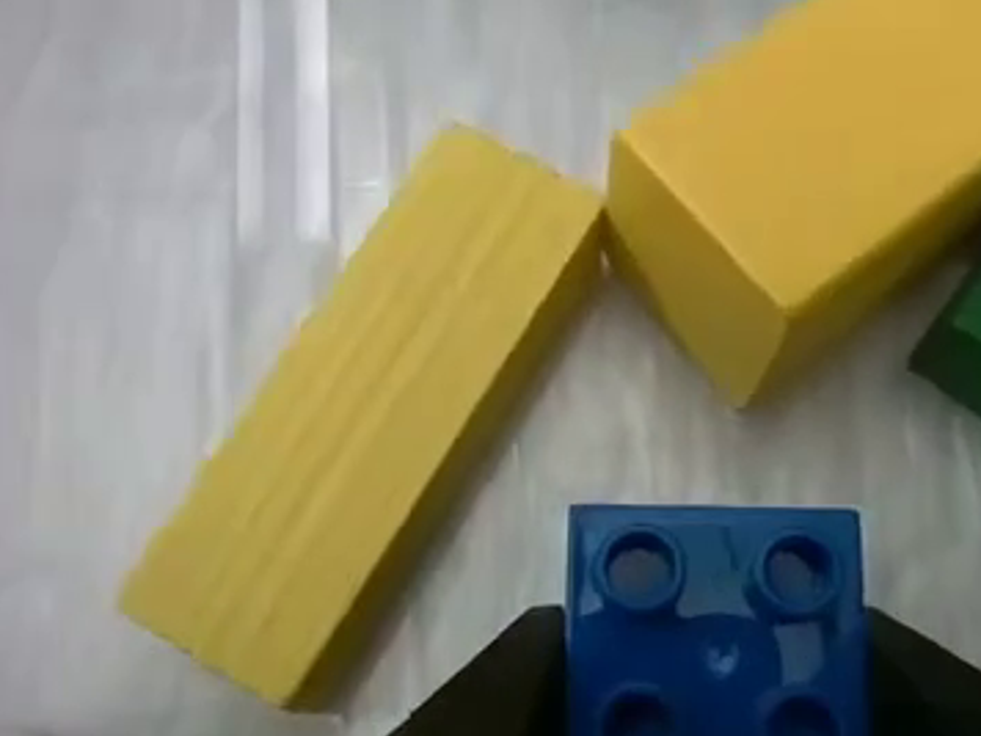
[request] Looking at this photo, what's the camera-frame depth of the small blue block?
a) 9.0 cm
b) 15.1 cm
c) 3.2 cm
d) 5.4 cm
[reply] a)
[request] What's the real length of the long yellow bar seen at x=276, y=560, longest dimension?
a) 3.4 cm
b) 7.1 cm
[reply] b)
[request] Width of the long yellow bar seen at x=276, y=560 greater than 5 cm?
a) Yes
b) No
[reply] b)
